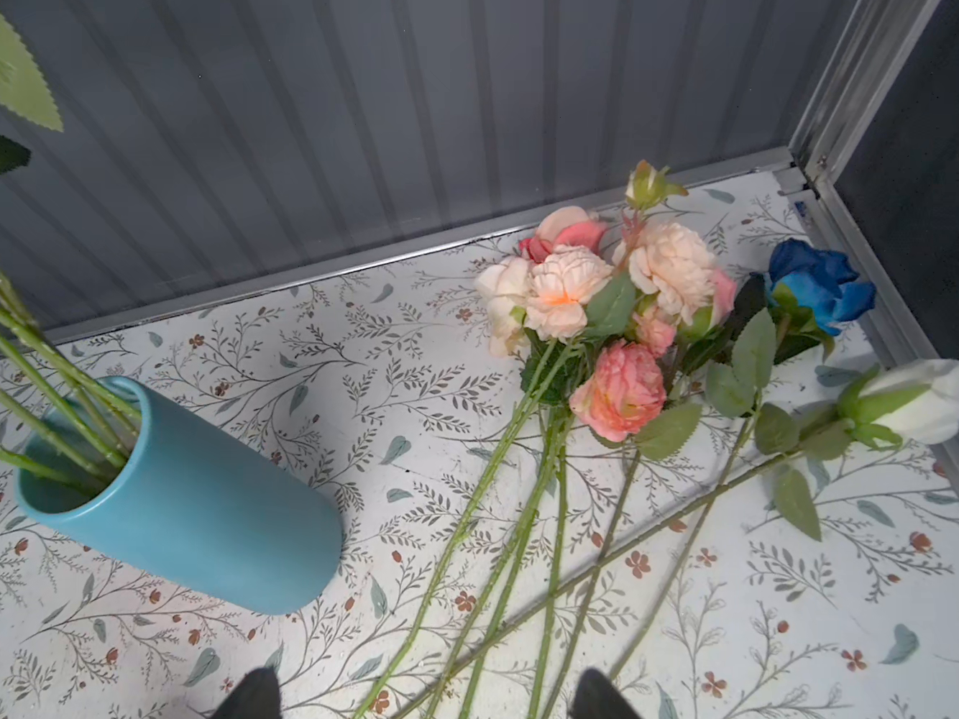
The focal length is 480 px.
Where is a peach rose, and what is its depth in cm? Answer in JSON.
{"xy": [620, 400], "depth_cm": 34.5}
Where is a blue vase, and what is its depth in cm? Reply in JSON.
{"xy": [203, 513], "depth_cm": 25.0}
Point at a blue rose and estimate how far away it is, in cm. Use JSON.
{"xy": [811, 271], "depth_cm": 34.6}
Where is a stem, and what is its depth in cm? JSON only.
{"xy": [30, 465], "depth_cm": 22.1}
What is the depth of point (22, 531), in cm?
48.0
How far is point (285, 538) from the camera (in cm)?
31.8
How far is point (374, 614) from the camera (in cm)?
37.4
